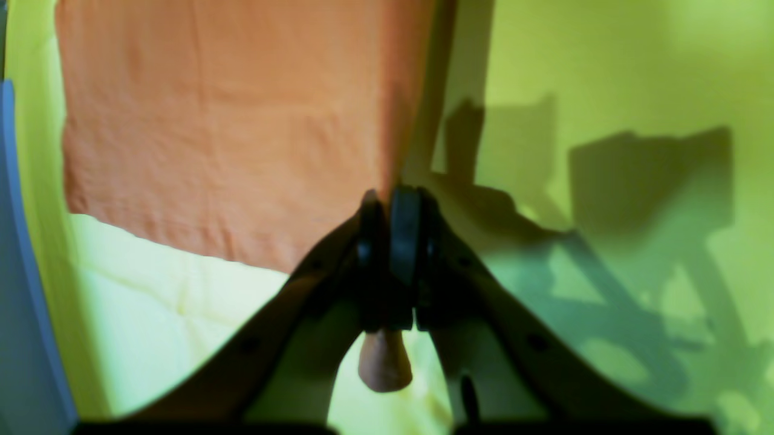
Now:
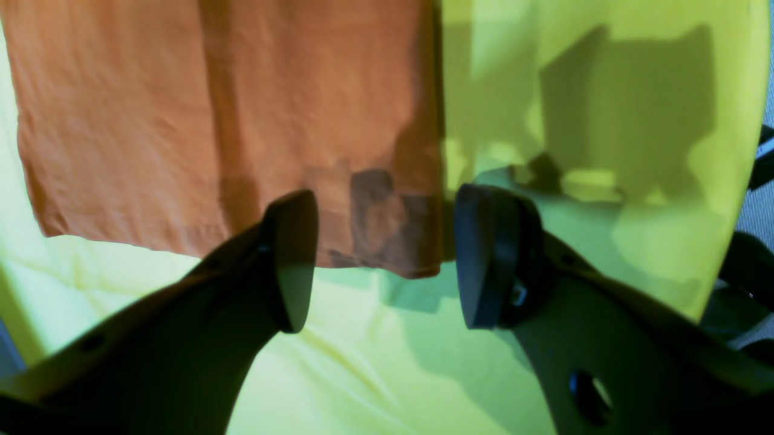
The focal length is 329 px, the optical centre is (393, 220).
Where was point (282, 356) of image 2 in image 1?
[389, 420]
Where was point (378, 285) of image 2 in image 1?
hidden
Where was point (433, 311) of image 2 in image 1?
hidden
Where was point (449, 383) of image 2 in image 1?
out of view
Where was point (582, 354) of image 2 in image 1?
on the gripper
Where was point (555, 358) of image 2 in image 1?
on the gripper
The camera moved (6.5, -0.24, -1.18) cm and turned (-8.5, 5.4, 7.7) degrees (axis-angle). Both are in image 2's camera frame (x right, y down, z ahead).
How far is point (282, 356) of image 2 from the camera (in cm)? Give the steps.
Same point in image 1: (389, 420)
Lens distortion: small
With the camera's turn undone = (389, 420) rotated by (8.5, -5.4, -7.7) degrees = (381, 360)
Disparity in x = 381 - 282 = 99 px
Pixels from centre = 381 - 393 = -12 px
Depth = (focal length * move right - pixels from centre * move ahead) / disparity = (329 * 6.5 - (-12) * (-1.18)) / 99 = (2138.5 - 14.16) / 99 = 2124.34 / 99 = 21.5 cm
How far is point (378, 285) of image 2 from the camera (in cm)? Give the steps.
Same point in image 1: hidden, so can't triangulate
Depth ~ 17.0 cm
